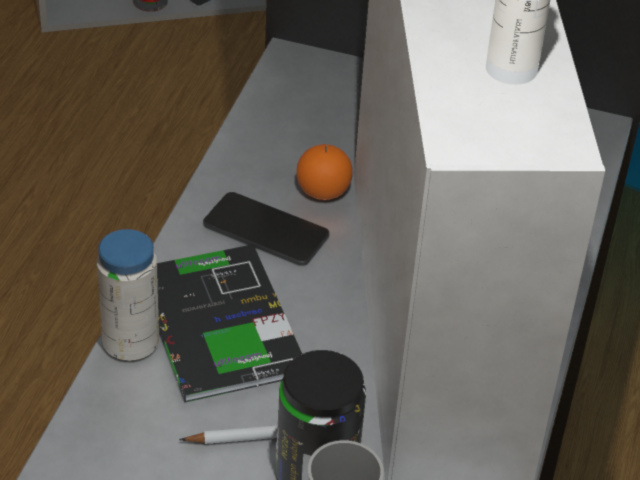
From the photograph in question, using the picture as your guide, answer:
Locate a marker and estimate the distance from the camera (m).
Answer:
[234, 435], 1.685 m

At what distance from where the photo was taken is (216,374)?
68.81 inches

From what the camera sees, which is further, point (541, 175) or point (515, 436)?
point (515, 436)

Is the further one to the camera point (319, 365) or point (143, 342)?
point (143, 342)

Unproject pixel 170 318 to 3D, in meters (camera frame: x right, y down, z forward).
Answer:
(-0.175, 0.092, 1.808)

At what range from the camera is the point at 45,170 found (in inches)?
131.37

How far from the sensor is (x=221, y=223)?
193.8 cm

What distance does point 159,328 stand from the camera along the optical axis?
1798mm

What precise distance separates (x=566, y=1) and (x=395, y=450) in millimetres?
747

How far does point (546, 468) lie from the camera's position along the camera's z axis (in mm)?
2679

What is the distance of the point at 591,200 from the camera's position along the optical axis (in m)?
1.38

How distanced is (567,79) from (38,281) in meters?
1.84

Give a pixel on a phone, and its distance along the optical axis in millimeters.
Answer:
[266, 228], 1935 millimeters

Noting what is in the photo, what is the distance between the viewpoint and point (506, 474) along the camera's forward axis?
5.377 ft

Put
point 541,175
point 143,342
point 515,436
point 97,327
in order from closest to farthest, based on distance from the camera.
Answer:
point 541,175
point 515,436
point 143,342
point 97,327

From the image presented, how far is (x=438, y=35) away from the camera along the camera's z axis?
1490mm

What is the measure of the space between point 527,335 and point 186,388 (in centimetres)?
42.9

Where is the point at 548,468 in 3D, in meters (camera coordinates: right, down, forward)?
(0.395, 0.395, 2.677)

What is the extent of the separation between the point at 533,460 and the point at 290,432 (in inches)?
10.31
